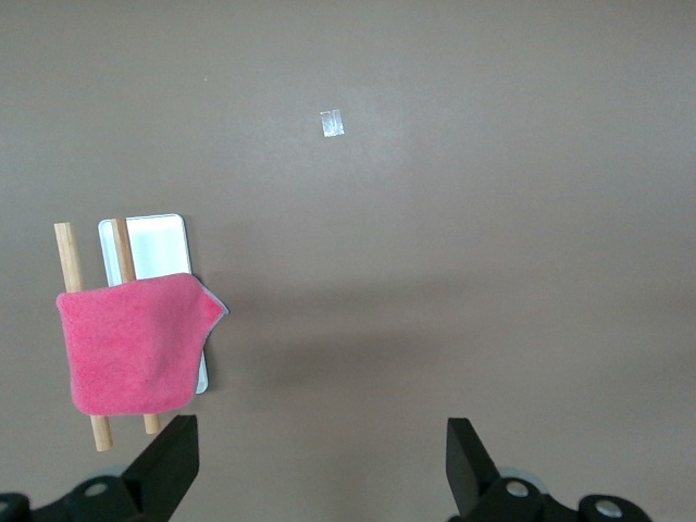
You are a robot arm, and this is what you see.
How far forward until the jaws are level with the cloth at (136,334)?
[a] 150 millimeters
[b] 275 millimeters
Answer: [b]
Side of the cloth with respect to the end effector: left or right?
[a] left
[b] right
Answer: [a]
